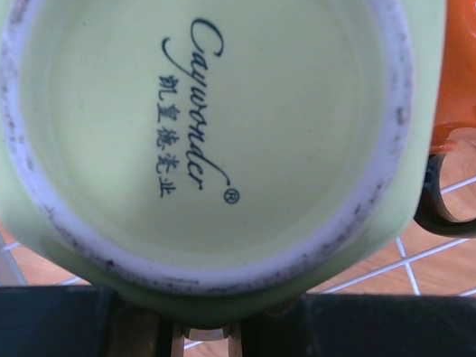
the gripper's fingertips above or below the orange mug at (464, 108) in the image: below
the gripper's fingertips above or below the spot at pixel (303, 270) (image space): above
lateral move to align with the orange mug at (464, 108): right: 72 mm
